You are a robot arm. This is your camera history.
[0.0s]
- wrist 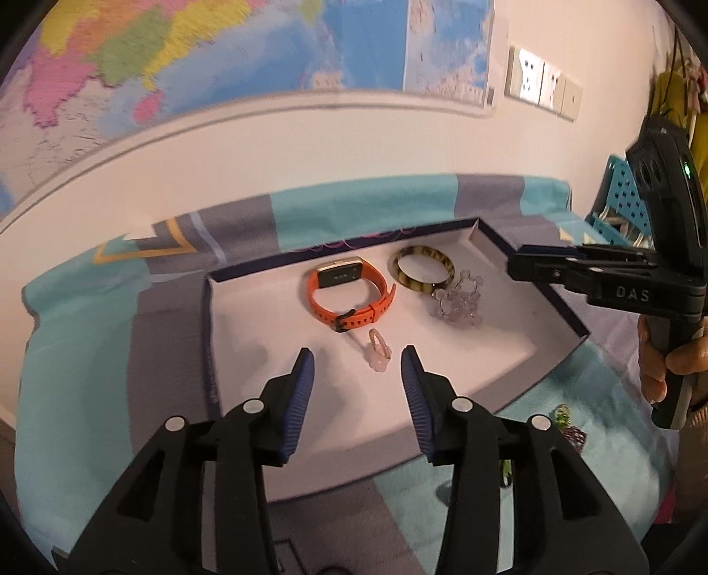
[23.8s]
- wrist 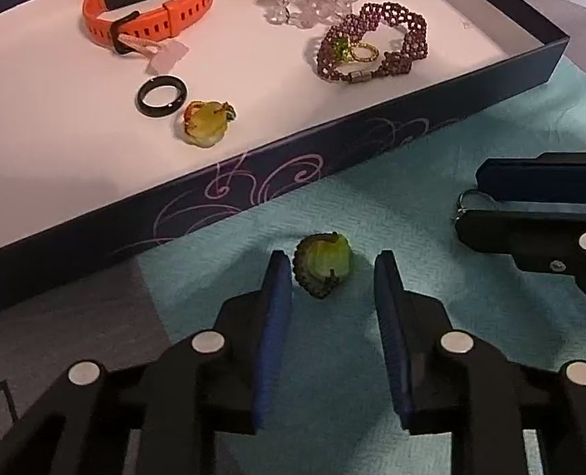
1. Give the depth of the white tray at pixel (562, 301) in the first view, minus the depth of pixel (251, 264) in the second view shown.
0.068 m
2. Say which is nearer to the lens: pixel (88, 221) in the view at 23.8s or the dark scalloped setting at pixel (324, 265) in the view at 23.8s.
pixel (88, 221) in the view at 23.8s
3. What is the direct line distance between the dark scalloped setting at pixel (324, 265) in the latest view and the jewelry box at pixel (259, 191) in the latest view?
0.032 m
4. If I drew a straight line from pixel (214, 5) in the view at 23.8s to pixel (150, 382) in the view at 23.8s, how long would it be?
0.199 m
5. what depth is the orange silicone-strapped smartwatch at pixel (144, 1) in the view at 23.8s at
0.204 m
